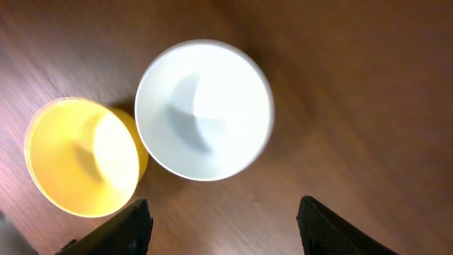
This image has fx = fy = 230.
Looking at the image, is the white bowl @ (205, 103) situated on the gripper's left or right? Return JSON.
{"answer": "left"}
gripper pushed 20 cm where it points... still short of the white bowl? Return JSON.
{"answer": false}
